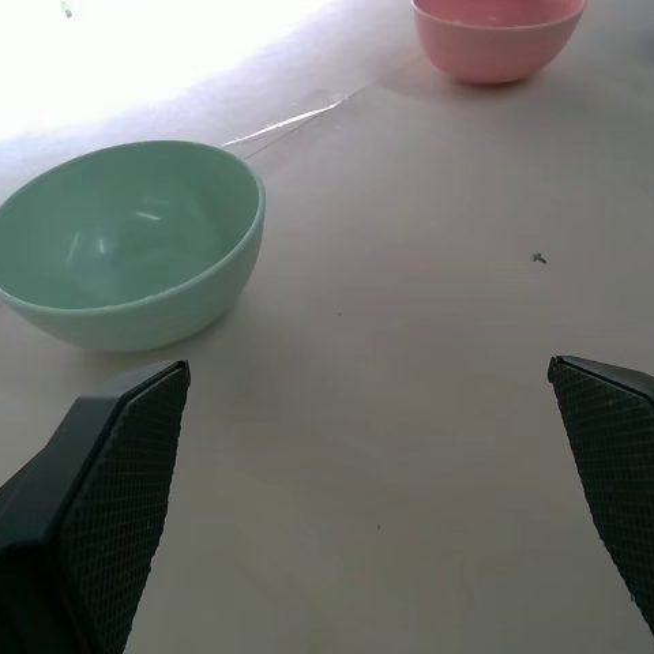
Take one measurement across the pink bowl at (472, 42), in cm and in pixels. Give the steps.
Real size ≈ 10.6 cm
Opposite edges: (420, 42), (567, 42)
Size in pixels = 567 - 420 = 147 px
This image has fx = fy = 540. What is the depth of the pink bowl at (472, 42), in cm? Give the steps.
Distance = focal length × real size / size in pixels = 540 × 10.6 / 147 = 38.9 cm
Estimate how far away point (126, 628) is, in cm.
7.0
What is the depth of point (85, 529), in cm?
6.1
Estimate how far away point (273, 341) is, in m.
0.253
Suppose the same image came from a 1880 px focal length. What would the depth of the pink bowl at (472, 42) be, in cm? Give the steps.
Distance = focal length × real size / size in pixels = 1880 × 10.6 / 147 = 135.6 cm
